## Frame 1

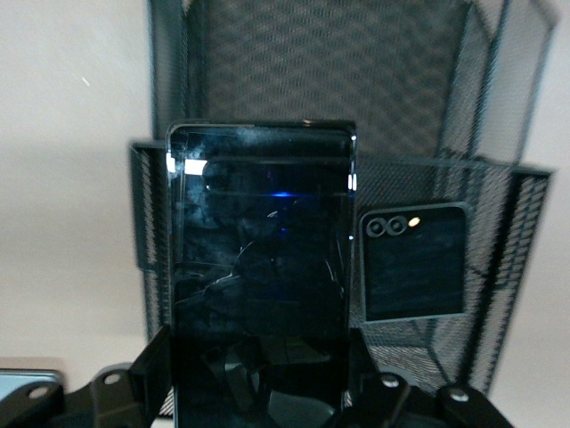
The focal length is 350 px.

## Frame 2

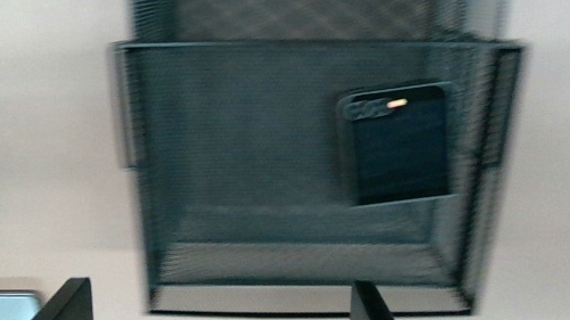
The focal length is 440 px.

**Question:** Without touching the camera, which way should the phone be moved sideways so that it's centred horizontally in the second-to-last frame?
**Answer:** left

